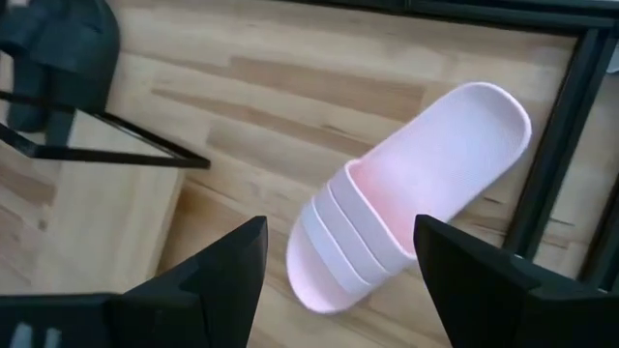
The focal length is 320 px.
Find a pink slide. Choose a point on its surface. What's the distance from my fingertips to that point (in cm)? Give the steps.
Where the fingertips would meet: at (345, 228), depth ≈ 10.9 cm
Pink slide: at (405, 198), depth ≈ 27.5 cm
Ahead = object depth - fingertip depth = 27.5 - 10.9 = 16.6 cm
Right of the fingertips ≈ 6.8 cm
Down from the fingertips ≈ 0.2 cm
Straight-line distance = √(ahead² + right² + down²) = √(16.6² + 6.8² + 0.2²) = 17.9 cm
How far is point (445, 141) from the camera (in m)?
0.26
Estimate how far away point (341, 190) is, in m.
0.27
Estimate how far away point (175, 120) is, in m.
0.41
